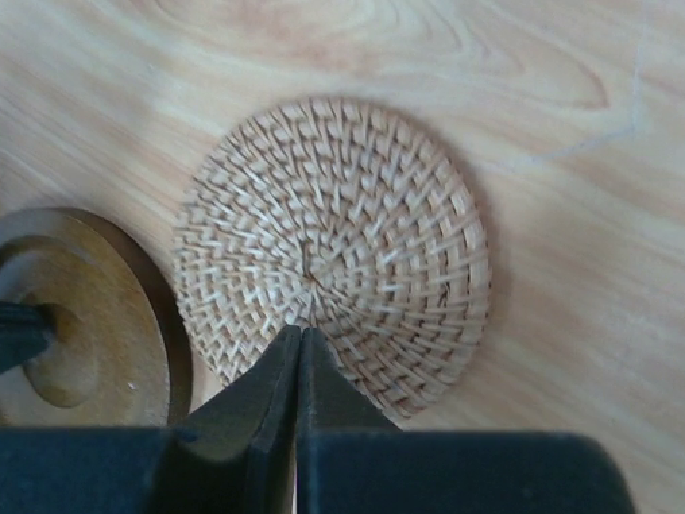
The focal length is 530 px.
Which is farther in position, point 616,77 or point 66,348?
point 66,348

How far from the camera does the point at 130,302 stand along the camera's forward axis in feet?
0.565

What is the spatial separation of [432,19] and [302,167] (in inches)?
2.05

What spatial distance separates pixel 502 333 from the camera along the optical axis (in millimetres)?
140

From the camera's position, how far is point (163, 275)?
0.179 metres

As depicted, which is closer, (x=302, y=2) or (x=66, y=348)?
(x=302, y=2)

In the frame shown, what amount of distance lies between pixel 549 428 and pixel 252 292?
3.69 inches

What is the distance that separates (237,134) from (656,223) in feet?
0.375

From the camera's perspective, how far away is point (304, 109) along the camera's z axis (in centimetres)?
15.1

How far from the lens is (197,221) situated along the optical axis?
169mm

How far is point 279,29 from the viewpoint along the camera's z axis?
0.151 meters

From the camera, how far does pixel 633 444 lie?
132 mm

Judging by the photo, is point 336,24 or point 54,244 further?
point 54,244

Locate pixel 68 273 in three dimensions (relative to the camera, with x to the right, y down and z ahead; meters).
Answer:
(-0.098, 0.006, 0.182)

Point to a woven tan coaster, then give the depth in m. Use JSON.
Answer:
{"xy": [335, 221], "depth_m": 0.152}

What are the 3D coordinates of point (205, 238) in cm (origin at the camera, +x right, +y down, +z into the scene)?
(-4.4, -0.6, 16.8)

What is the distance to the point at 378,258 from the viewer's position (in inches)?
5.87

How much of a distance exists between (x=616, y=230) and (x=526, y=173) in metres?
0.025
